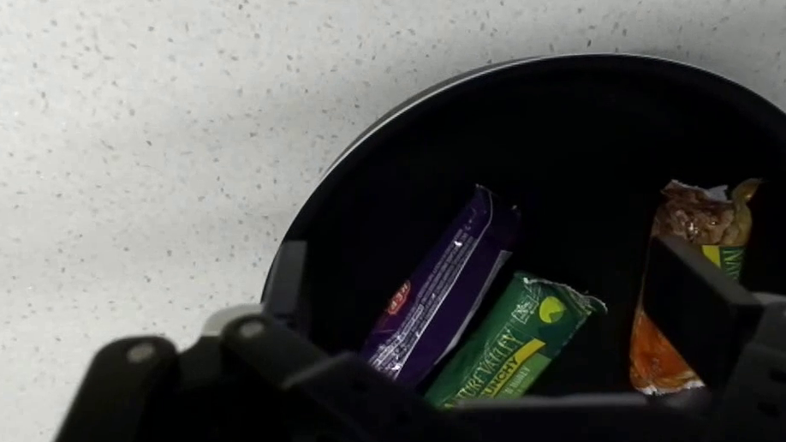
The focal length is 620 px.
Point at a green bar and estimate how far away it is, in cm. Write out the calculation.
Pixel: (518, 338)
Edge pixels: (480, 325), (542, 371)
Apparent span = sqrt((542 - 480)**2 + (371 - 325)**2) = 77 px
True span ~ 4.1 cm
Depth = focal length * true span / apparent span = 620 * 4.1 / 77 = 33.0 cm
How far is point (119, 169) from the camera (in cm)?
31.2
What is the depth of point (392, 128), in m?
0.246
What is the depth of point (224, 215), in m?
0.324
